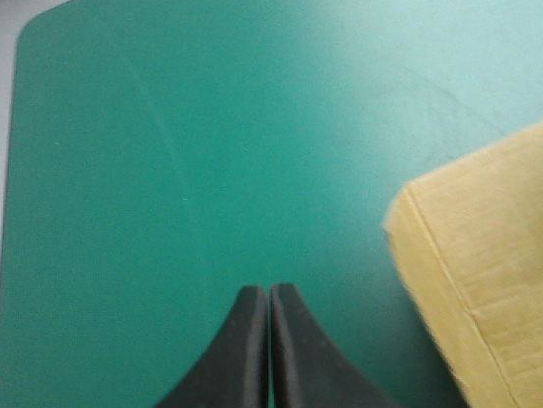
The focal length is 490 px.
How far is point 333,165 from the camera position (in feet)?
1.163

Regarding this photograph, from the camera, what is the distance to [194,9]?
453 mm

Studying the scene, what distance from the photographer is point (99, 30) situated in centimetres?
48.9

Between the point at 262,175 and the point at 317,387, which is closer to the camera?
the point at 317,387

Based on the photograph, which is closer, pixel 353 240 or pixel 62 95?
pixel 353 240

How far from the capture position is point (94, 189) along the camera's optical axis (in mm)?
425

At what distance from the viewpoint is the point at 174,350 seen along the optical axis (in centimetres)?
35.3

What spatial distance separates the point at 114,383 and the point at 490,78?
34.1 centimetres

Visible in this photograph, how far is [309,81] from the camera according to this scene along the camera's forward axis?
38.5cm

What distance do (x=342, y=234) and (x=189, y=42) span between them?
0.234 meters

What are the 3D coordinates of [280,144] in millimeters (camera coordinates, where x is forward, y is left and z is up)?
(375, -7, 46)

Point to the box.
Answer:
[503, 306]

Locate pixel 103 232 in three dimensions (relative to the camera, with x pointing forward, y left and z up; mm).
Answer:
(407, 140, -23)

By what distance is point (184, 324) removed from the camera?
356 millimetres

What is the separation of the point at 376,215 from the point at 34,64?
1.293 ft

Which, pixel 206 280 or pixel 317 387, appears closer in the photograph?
pixel 317 387

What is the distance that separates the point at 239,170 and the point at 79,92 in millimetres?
202

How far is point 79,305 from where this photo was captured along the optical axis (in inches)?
15.45
